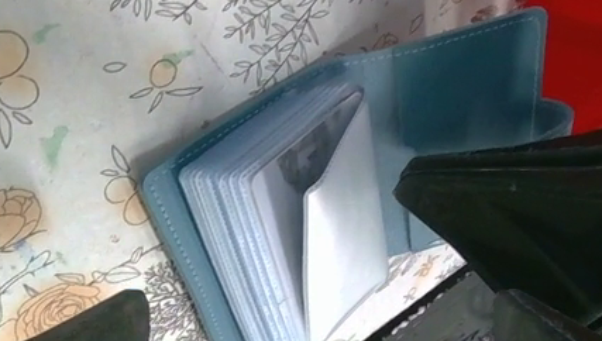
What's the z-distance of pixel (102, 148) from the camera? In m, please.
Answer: around 0.173 meters
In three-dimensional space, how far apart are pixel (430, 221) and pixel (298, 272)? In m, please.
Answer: around 0.051 meters
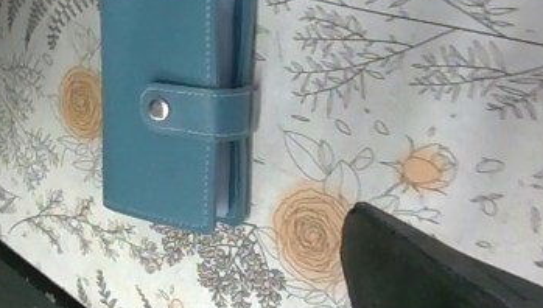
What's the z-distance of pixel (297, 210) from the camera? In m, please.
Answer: around 0.286 meters
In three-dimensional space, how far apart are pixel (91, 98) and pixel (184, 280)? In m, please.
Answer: around 0.106 meters
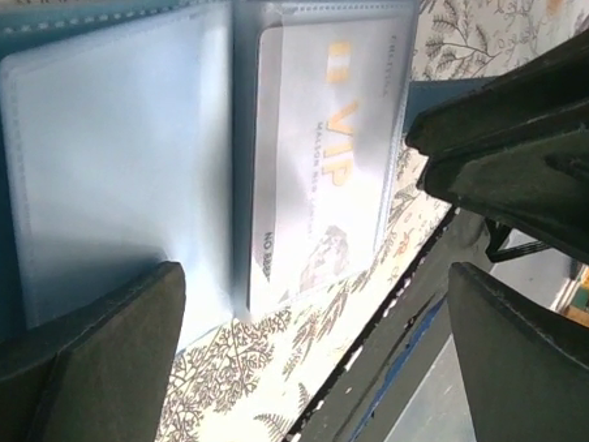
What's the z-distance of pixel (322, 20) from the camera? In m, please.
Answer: around 0.141 meters
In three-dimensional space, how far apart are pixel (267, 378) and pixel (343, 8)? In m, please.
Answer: around 0.146 meters
